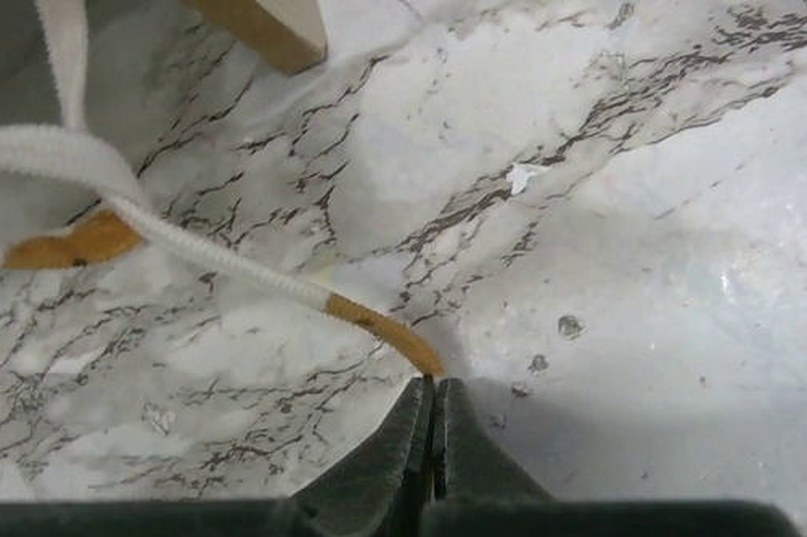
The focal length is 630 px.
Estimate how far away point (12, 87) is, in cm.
20.9
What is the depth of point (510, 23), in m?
0.155
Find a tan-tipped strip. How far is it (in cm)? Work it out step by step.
Location: (417, 349)
Edges: (330, 296), (443, 369)
Size in pixels = sqrt((443 - 330)^2 + (369 - 296)^2) = 135 px
True size ≈ 3.3 cm
Depth = focal length * true size / size in pixels = 630 * 3.3 / 135 = 15.4 cm
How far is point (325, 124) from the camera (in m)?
0.170
